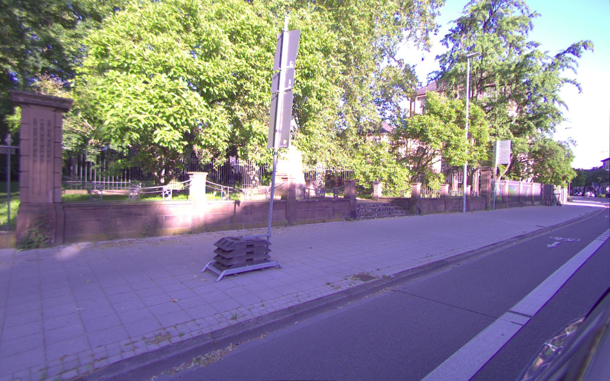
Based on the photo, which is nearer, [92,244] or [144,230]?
[92,244]

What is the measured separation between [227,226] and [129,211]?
245 centimetres

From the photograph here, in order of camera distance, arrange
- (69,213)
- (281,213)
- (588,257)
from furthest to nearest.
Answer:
(281,213) > (588,257) > (69,213)

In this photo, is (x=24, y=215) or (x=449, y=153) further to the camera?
(x=449, y=153)

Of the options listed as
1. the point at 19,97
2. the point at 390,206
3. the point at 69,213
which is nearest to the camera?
the point at 19,97

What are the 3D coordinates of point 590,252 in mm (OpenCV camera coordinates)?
(6931, 1515, 7548)

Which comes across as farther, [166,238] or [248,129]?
[248,129]

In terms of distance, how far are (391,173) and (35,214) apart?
54.5 feet

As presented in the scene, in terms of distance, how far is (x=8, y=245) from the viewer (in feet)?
18.5

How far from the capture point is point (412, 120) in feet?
61.1

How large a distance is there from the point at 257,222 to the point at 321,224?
2.18 metres

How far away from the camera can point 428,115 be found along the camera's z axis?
18206 millimetres

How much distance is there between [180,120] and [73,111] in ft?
6.30

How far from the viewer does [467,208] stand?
58.4ft

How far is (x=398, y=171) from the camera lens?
18.3 metres

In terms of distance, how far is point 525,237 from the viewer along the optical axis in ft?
32.2

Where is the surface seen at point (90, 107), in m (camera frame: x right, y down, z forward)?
(-4.12, -1.50, 6.17)

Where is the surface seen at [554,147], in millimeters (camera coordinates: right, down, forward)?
(23899, -3539, 29765)

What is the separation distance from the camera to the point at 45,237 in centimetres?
583

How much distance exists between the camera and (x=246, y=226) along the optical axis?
349 inches

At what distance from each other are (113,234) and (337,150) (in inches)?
1209

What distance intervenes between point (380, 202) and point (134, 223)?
10780 mm

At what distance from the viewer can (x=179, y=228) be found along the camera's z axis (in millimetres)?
7643
